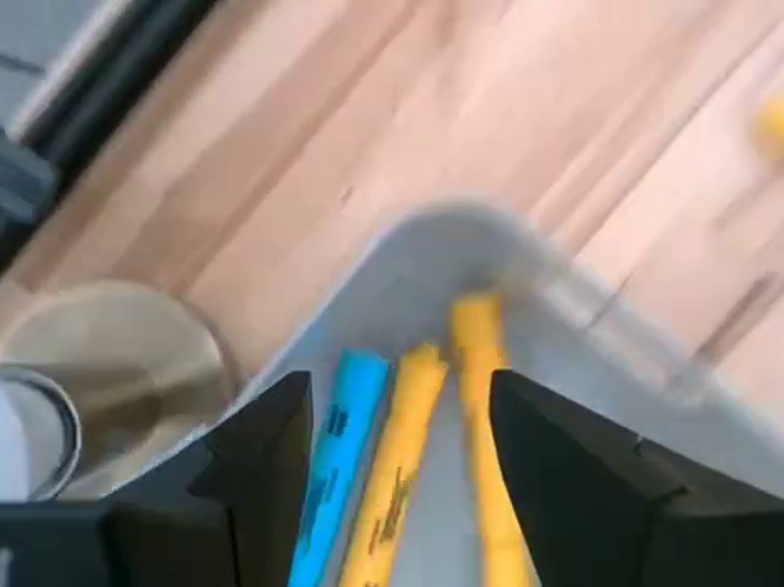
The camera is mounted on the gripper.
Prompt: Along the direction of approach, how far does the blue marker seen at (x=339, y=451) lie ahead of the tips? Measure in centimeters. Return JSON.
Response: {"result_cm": 7.8}

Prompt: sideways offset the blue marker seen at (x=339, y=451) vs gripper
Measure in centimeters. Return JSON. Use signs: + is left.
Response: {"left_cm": 1.7}

